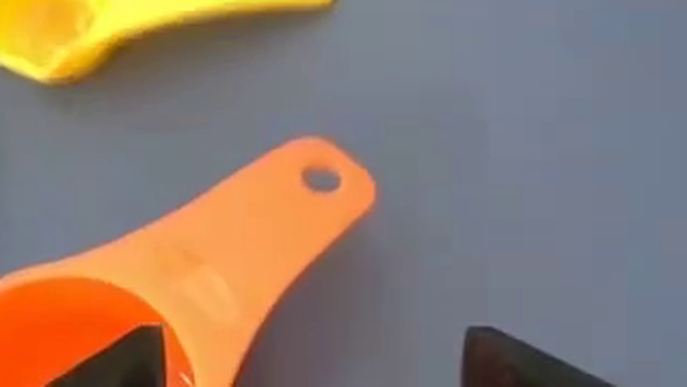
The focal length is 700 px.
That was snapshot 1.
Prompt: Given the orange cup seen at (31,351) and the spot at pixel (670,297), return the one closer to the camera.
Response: The orange cup seen at (31,351)

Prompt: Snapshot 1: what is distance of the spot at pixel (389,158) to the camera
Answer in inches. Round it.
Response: 8in

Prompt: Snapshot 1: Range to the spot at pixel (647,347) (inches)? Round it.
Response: 7in

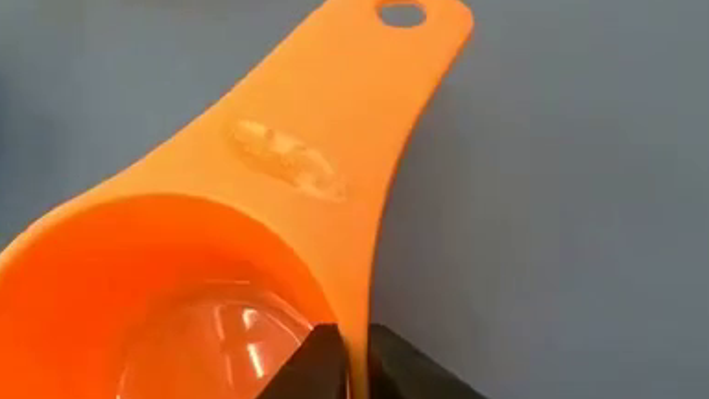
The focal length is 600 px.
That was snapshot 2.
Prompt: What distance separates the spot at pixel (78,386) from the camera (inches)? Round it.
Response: 5in

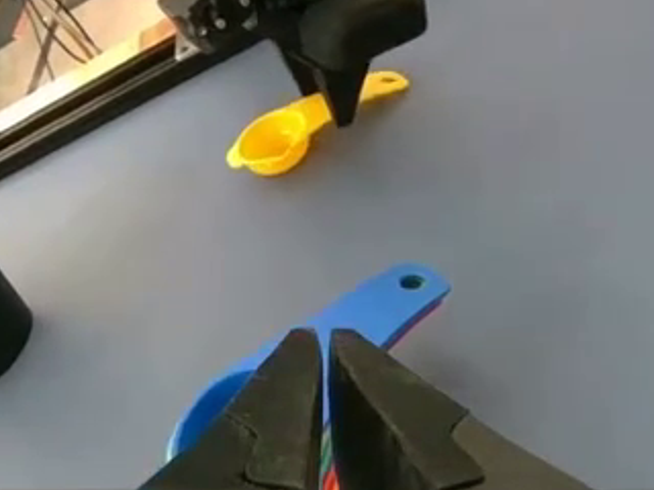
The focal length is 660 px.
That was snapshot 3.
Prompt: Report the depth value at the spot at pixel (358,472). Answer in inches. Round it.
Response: 3in

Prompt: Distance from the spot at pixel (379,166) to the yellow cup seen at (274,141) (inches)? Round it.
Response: 3in

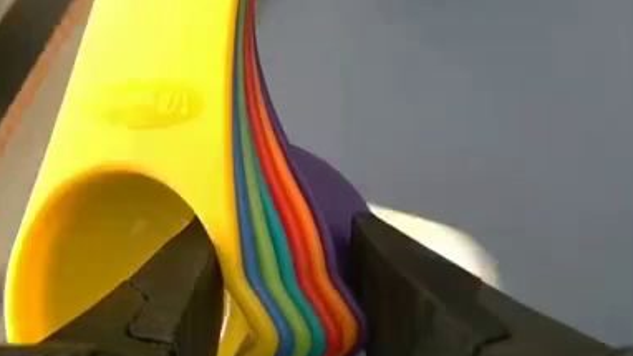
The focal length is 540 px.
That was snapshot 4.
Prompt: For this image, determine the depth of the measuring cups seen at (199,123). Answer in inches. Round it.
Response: 4in

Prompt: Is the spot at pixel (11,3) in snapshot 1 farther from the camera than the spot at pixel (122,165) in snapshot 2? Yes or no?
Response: Yes

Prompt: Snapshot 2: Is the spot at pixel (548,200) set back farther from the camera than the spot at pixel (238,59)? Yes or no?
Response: No

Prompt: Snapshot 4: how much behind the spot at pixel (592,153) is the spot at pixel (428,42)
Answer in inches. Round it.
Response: 2in

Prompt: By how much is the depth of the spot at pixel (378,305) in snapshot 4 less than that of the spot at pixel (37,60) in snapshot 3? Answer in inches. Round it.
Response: 149in

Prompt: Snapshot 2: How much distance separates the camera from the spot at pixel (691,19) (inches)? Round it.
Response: 6in

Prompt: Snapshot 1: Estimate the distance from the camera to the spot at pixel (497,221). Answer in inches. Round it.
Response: 8in

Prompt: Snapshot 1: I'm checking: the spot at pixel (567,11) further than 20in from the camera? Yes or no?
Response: No

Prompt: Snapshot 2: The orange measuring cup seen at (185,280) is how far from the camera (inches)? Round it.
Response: 5in

